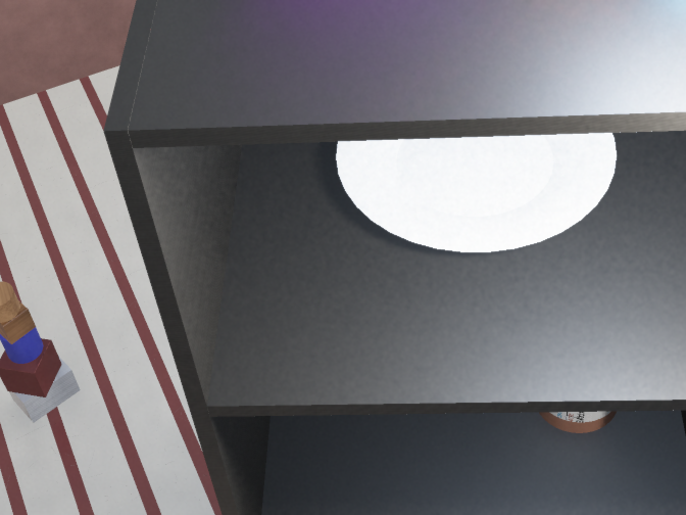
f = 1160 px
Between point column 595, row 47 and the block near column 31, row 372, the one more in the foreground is point column 595, row 47.
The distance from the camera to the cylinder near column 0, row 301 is 110.4 cm.
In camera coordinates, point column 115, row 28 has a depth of 203.6 cm.
